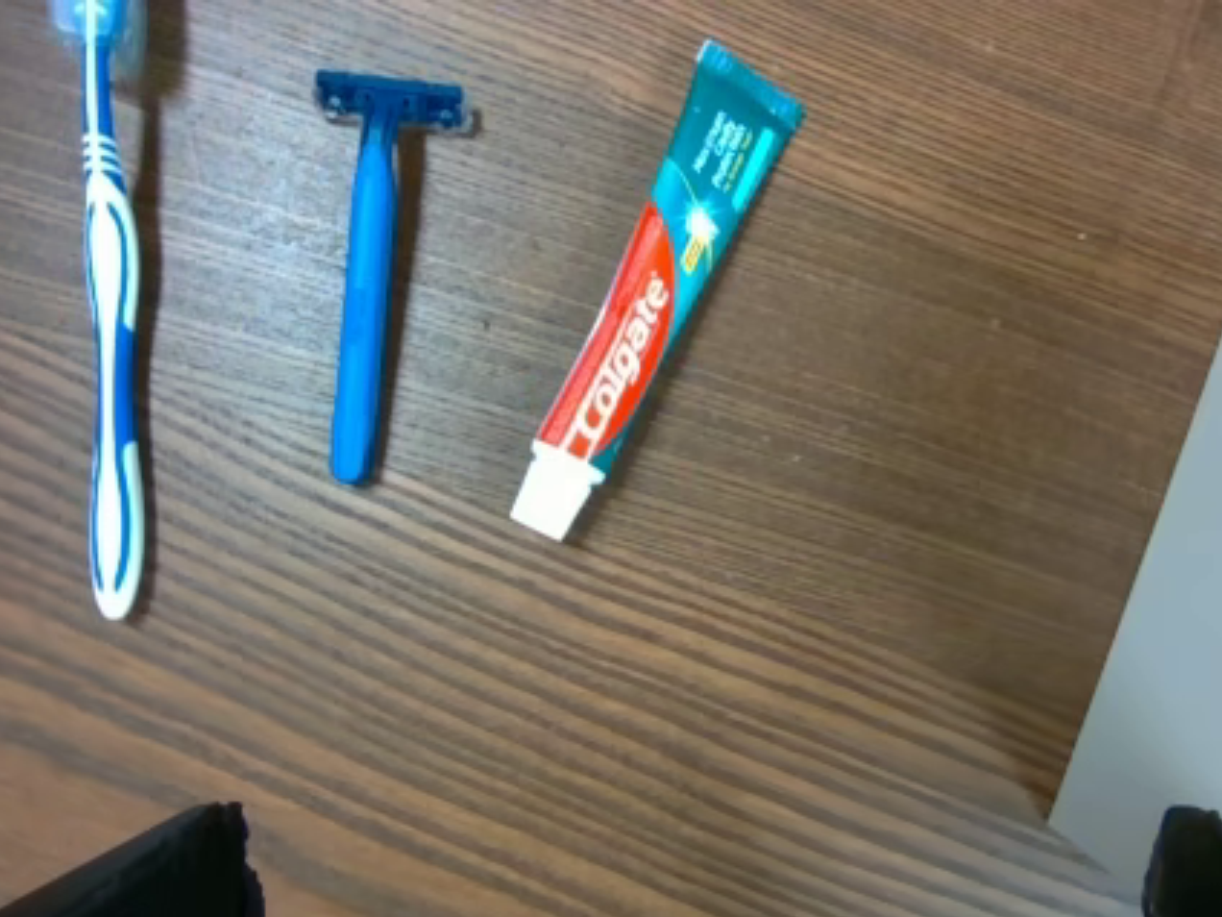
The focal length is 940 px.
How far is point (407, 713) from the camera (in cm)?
26.8
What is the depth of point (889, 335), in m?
0.276
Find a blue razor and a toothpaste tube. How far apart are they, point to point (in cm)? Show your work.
Blue razor: pixel (399, 105), depth: about 25.6 cm
Toothpaste tube: pixel (739, 125), depth: about 26.2 cm
Difference in the image plane: about 9.4 cm
Depth difference = 26.2 - 25.6 = 0.6 cm
Distance = sqrt(difference in the image plane^2 + depth difference^2) = sqrt(9.4^2 + 0.6^2) = 9.4 cm
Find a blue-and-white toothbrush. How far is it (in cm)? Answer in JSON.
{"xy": [110, 243], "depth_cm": 25.0}
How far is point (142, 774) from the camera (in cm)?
26.4
